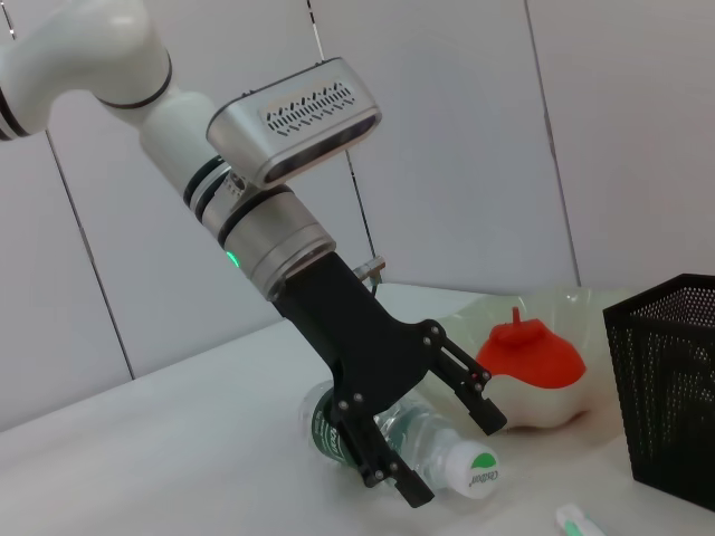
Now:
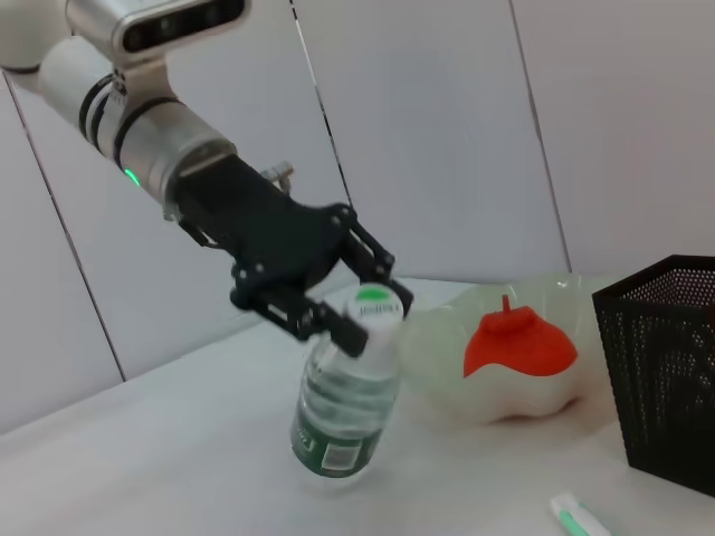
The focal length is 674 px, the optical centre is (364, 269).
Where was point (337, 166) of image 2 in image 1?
[350, 173]
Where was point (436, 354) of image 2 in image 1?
hidden
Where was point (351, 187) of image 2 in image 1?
[363, 194]
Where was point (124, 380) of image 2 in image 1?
[133, 377]
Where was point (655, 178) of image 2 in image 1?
[666, 195]
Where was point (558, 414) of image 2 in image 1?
[565, 426]
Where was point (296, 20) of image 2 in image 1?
[314, 24]
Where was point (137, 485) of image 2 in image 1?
[149, 482]
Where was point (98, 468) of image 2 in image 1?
[110, 464]
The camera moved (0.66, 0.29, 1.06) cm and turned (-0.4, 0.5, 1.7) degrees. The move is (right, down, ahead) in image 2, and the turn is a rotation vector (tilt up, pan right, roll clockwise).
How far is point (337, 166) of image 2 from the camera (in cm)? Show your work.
Match in image 1: (350, 173)
Lens distortion: small
Corrected for the turn = (350, 173) rotated by (0.4, -0.5, -1.7) degrees = (341, 169)
Disparity in x = 341 − 337 = 4 px, too small to triangulate
Depth by eye ≈ 103.6 cm
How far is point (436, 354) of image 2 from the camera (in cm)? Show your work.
Match in image 1: hidden, so can't triangulate
Depth by eye ≈ 59.8 cm
